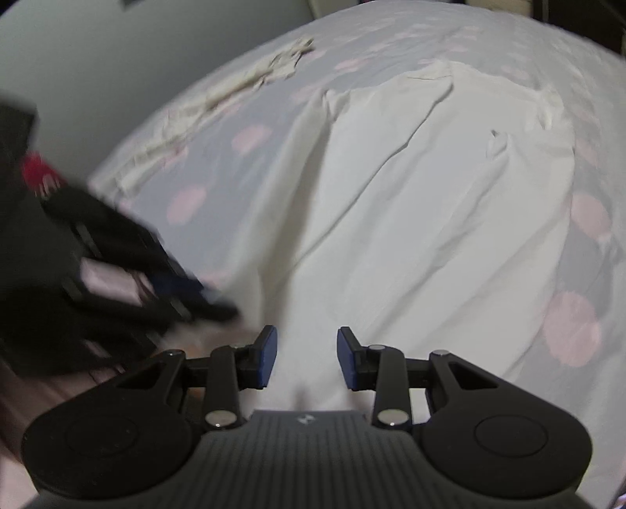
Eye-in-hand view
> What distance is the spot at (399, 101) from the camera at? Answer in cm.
37.6 cm, roughly.
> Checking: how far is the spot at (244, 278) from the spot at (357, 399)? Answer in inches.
Roughly 6.2 in in a straight line.
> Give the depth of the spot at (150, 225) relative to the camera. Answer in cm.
Approximately 40.4 cm.
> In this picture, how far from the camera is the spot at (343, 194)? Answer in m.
Approximately 0.312 m.
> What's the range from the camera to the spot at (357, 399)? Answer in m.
That's 0.202 m.
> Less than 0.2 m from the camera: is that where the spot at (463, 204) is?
nope
